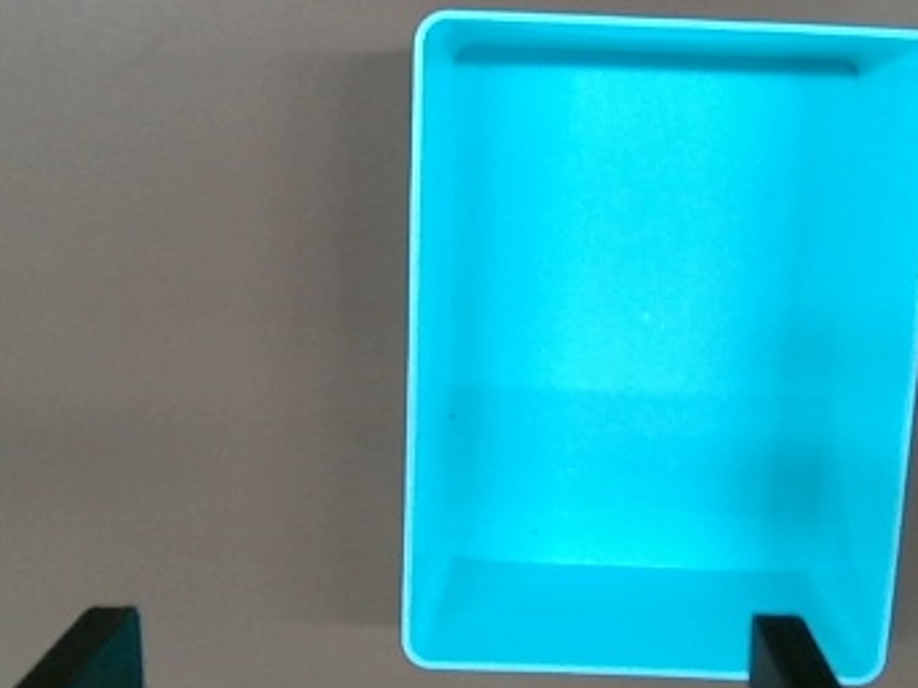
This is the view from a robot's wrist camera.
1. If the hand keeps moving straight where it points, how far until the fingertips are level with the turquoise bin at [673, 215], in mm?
409 mm
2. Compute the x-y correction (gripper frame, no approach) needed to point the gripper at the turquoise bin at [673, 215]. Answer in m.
0.097 m right and 0.036 m up
